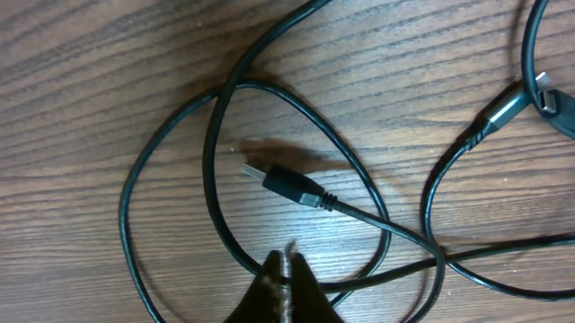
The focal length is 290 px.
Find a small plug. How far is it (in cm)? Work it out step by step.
Pixel: (288, 183)
Opposite edges: (247, 164), (332, 203)
Size in the image = sqrt((332 - 247)^2 + (203 - 164)^2) = 94 px
Actual size ≈ 4.8 cm
Distance = focal length * actual size / size in the image = 290 * 4.8 / 94 = 14.8 cm
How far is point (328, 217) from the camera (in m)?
0.168
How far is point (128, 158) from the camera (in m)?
0.150
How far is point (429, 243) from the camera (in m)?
0.166
